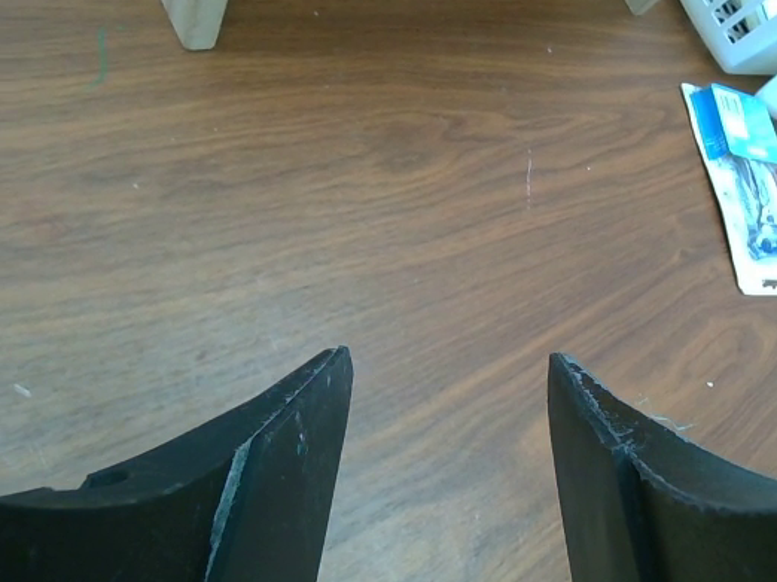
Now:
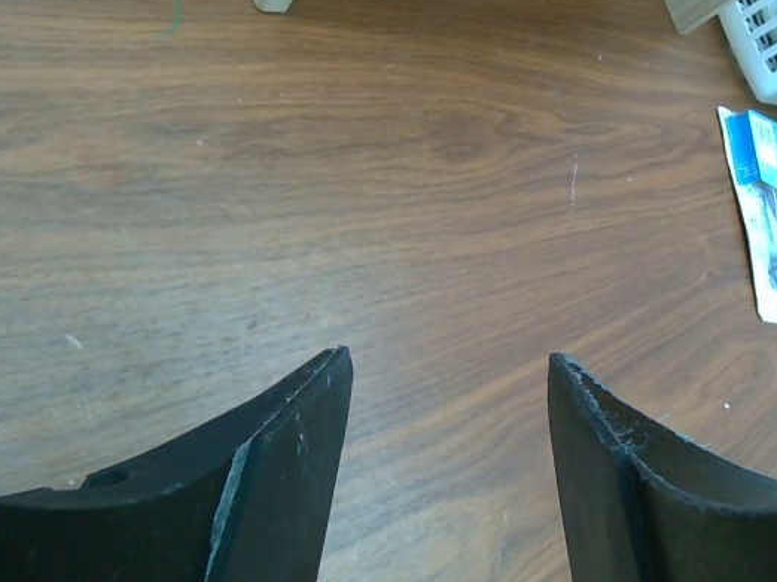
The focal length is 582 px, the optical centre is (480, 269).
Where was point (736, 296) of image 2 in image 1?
[713, 273]
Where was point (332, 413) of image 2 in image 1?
on the gripper
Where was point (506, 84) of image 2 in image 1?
[450, 89]
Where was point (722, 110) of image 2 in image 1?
[686, 87]
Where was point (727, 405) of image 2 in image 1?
[710, 383]
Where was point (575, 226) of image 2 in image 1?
[533, 222]
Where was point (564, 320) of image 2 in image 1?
[527, 317]
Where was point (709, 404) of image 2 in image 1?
[690, 384]
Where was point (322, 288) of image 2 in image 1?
[270, 312]
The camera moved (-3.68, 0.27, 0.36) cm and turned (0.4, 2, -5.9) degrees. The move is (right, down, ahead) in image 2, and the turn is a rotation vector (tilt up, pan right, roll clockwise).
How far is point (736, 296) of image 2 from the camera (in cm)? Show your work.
Same point in image 1: (713, 273)
Lens distortion: small
Corrected for the turn = (713, 273) rotated by (-0.4, -2, 5.9) degrees = (688, 300)
Parallax in x = 688 - 736 = -48 px
Pixels from centre = 688 - 480 = 208 px
Depth = (focal length * move right - pixels from centre * move ahead) / parallax = (582 * (-3.68) - 208 * 0.36) / (-48) = (-2141.76 - 74.88) / (-48) = -2216.64 / (-48) = 46.2 cm
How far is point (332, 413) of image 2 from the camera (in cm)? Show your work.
Same point in image 1: it moves with the camera, so can't triangulate
Depth ~ 12.8 cm
